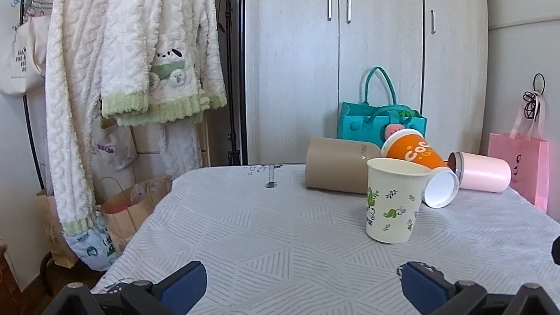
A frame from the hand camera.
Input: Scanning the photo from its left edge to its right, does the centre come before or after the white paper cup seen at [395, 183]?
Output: Before.
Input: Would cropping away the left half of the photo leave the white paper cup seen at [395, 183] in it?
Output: Yes.
